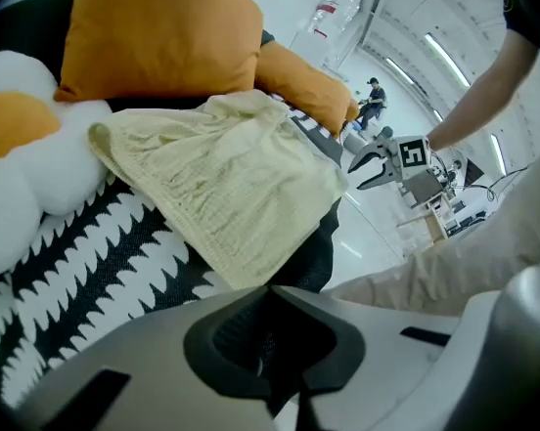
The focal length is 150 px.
Of the point at column 144, row 150 and the point at column 335, row 136, the one in front from the camera's view is the point at column 144, row 150.
The camera sees the shorts seen at column 230, row 191 at a depth of 199 millimetres.
Seen from the camera, the point at column 326, row 259 lies at a depth of 219 millimetres.
The range from the camera to the point at column 239, row 261 is 160 millimetres.
The distance between the lens and the point at column 188, row 140 is 202 millimetres.
As far as I can tell, the point at column 254, row 166 is 245 millimetres from the camera.
The distance of the shorts seen at column 230, row 191 from the point at column 188, row 140 is about 114 millimetres.
The point at column 388, row 148 sits 272 millimetres from the camera.
